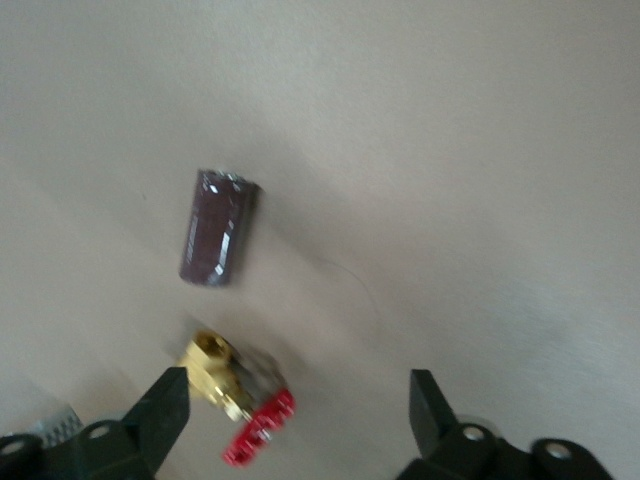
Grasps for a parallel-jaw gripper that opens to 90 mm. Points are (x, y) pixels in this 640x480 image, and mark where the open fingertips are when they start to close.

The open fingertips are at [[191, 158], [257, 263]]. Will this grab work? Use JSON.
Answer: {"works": false, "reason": "slips"}

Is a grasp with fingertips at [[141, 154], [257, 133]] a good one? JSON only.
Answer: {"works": false, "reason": "misses"}

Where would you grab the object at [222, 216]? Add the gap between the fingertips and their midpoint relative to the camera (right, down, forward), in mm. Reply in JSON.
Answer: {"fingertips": [[182, 217], [261, 239]], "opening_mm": 49, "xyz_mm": [-59, -9, 227]}

